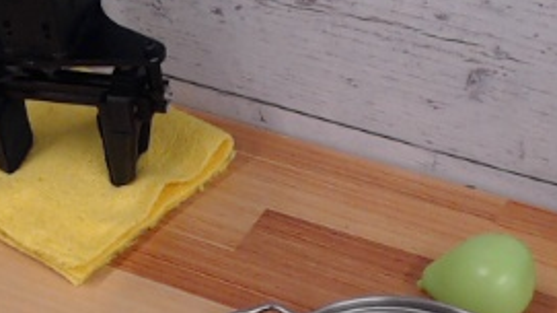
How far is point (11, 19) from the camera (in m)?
0.494
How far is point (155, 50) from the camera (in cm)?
50.1
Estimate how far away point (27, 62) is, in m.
0.506
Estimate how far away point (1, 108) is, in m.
0.548
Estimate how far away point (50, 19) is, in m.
0.489
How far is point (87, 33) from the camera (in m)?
0.512
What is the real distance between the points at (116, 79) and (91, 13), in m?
0.032
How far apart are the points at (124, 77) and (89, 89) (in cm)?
2.0
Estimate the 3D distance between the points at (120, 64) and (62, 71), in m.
0.028
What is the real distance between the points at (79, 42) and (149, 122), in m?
0.053
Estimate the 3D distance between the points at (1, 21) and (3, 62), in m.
0.039
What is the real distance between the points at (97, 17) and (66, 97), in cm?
3.6
